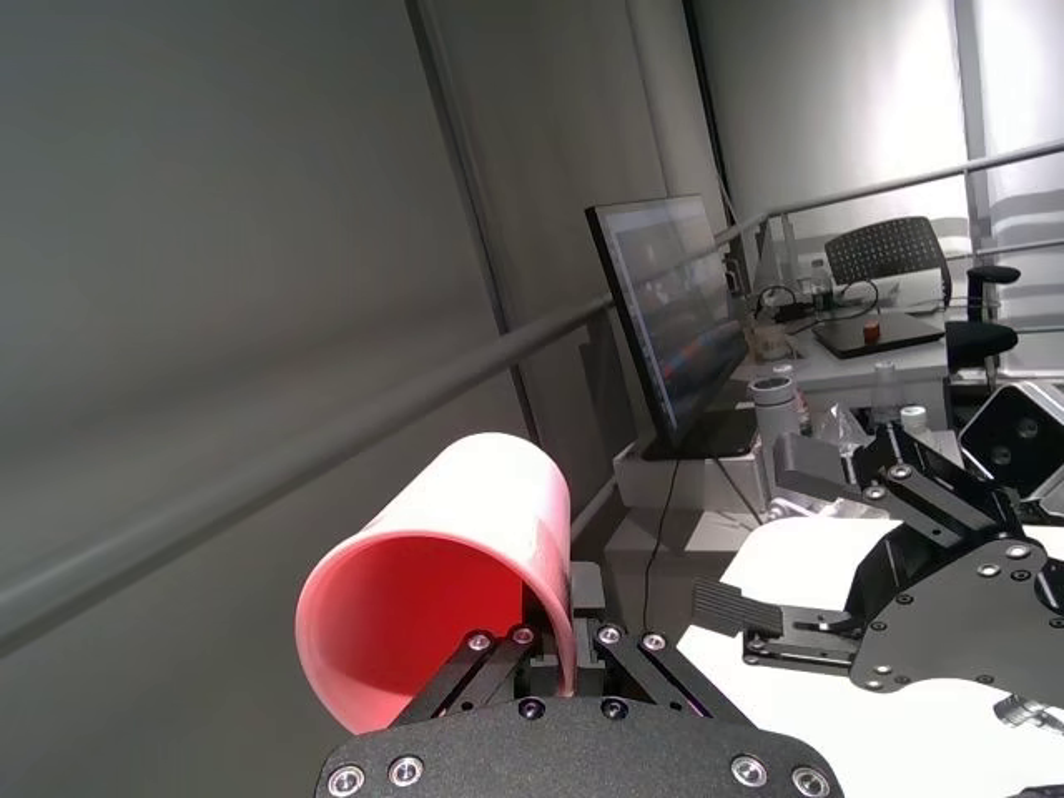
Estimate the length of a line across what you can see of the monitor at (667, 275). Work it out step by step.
Physical span ≈ 36.8 cm
Opposite edges: (643, 202), (709, 403)
Span in the image = sqrt((709 - 643)^2 + (403 - 202)^2) = 212 px
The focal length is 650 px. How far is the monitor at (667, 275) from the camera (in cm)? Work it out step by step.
Depth = focal length * physical span / span in the image = 650 * 36.8 / 212 = 112.8 cm
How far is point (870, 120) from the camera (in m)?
2.860
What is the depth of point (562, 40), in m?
1.745
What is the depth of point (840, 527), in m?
0.679
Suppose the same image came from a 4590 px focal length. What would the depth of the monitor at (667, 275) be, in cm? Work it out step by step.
Depth = focal length * physical span / span in the image = 4590 * 36.8 / 212 = 796.8 cm
